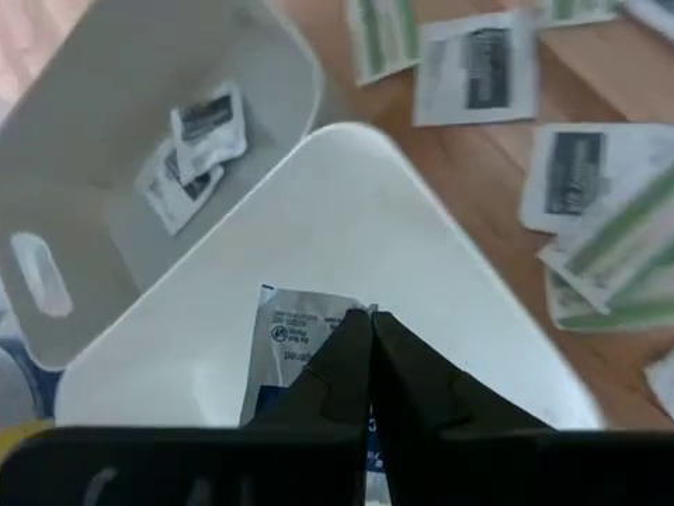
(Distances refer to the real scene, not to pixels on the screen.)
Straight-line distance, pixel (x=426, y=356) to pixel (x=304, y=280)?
around 17 cm

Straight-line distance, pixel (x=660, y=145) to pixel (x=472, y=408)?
around 17 cm

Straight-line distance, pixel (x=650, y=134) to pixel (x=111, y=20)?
around 26 cm

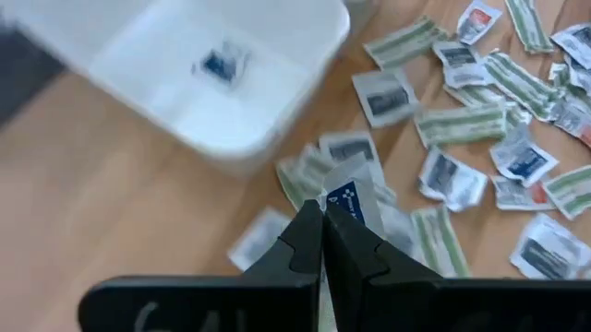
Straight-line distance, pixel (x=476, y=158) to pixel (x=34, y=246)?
around 36 cm

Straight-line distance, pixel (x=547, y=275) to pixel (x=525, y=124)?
around 13 cm

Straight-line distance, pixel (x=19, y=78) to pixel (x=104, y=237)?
around 16 cm

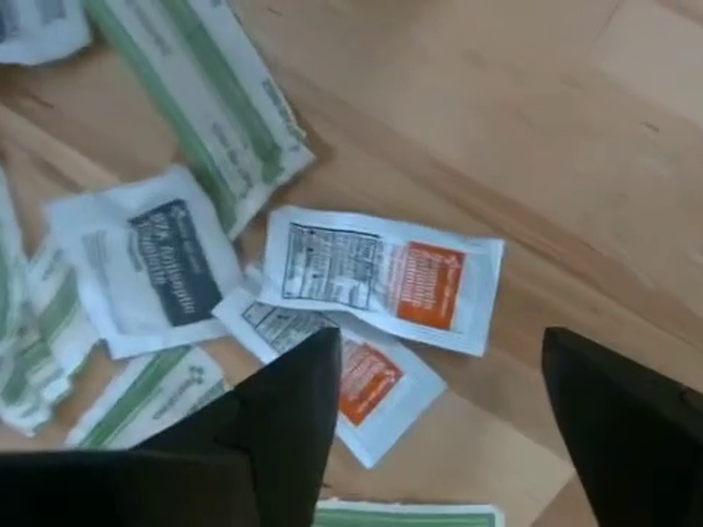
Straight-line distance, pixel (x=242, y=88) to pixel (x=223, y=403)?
around 9 cm

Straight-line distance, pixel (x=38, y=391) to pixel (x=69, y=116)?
around 10 cm

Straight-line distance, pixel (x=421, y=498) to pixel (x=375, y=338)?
around 5 cm

